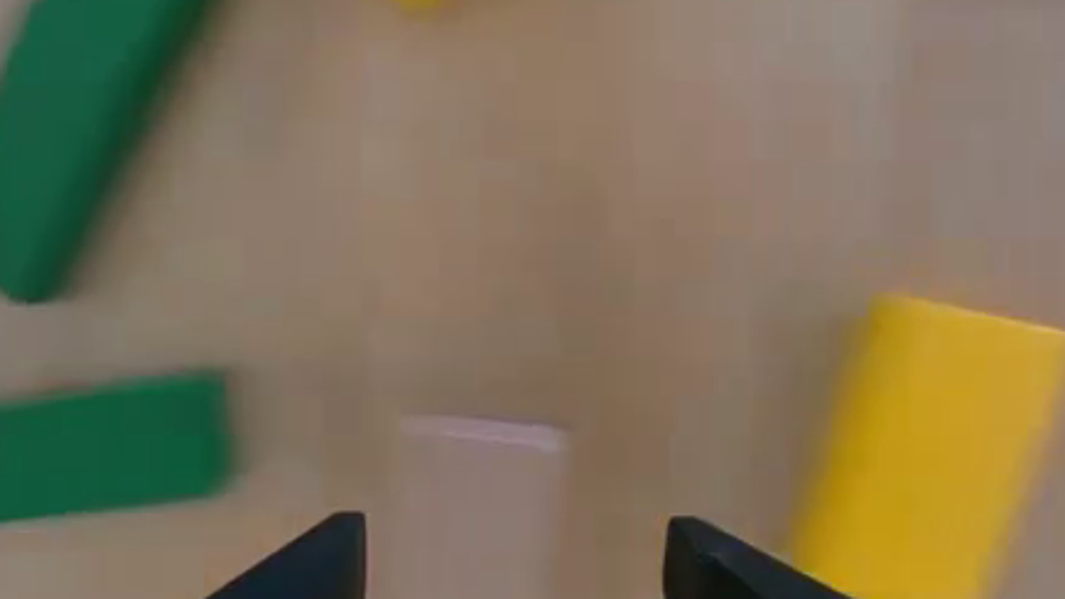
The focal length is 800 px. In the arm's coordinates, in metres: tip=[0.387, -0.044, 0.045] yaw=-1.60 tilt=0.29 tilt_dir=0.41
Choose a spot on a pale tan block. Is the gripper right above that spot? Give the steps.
Pale tan block: at (469, 541)
Going straight down, the gripper lands at: (532, 469)
Gap right in the picture ≈ -0.015 m
Gap up in the picture ≈ -0.016 m
Picture right, in the arm's axes = (cos(yaw), sin(yaw)) = (cos(-1.60), sin(-1.60)) = (-0.029, -1.000)
Picture up, in the arm's axes = (-sin(yaw), cos(yaw)) = (1.000, -0.029)
Move = gap right × picture right + gap up × picture up = -0.015 × (-0.029, -1.000) + (-0.016) × (1.000, -0.029) = (-0.016, 0.015) m
Target = tip + move = (0.387, -0.044) + (-0.016, 0.015) = (0.371, -0.029) m
Distance to move = √((-0.016)² + 0.015²) = 0.022 m
Lined up (within 0.02 m)? 0.022 ≥ 0.02, so no
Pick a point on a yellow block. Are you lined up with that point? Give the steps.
Yellow block: at (931, 465)
Going straight down, the gripper lands at: (532, 469)
Gap right in the picture ≈ 0.075 m
Gap up in the picture ≈ 0.006 m
Picture right, in the arm's axes = (cos(yaw), sin(yaw)) = (cos(-1.60), sin(-1.60)) = (-0.029, -1.000)
Picture up, in the arm's axes = (-sin(yaw), cos(yaw)) = (1.000, -0.029)
Move = gap right × picture right + gap up × picture up = 0.075 × (-0.029, -1.000) + 0.006 × (1.000, -0.029) = (0.004, -0.075) m
Target = tip + move = (0.387, -0.044) + (0.004, -0.075) = (0.391, -0.119) m
Distance to move = √(0.004² + (-0.075)²) = 0.075 m
Lined up (within 0.02 m)? 0.075 ≥ 0.02, so no
